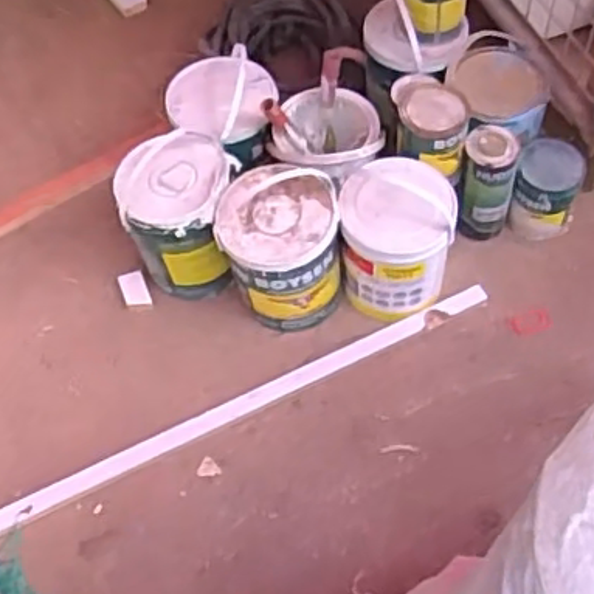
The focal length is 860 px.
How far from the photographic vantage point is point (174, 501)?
1.279 m

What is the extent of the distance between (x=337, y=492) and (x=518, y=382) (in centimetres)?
32.9

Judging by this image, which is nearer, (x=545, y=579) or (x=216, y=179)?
(x=545, y=579)

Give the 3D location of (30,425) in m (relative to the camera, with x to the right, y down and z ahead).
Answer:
(-0.414, 0.200, 1.368)

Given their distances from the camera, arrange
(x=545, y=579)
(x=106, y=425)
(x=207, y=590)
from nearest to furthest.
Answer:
(x=545, y=579) → (x=207, y=590) → (x=106, y=425)

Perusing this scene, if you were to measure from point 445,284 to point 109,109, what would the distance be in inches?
30.28

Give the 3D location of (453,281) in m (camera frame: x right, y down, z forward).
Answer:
(0.261, -0.026, 1.424)

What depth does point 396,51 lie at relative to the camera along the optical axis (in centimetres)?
145.5

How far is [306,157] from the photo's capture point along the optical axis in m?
1.293

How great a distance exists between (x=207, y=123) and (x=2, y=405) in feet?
1.805

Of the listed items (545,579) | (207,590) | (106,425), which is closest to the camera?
(545,579)

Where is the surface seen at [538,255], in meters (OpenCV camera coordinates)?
(0.417, -0.072, 1.467)

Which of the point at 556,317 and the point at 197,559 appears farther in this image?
the point at 556,317

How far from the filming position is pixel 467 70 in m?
1.430

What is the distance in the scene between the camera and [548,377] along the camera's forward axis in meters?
1.324

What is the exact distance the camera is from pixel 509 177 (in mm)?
1326

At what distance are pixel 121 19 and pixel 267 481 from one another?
1.088 meters

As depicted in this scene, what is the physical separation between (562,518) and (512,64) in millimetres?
1045

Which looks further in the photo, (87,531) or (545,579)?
(87,531)

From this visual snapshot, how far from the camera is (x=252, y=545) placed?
1.245m

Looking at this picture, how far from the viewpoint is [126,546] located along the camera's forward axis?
4.124ft

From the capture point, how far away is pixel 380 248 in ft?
4.085

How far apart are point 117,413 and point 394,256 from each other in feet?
1.641
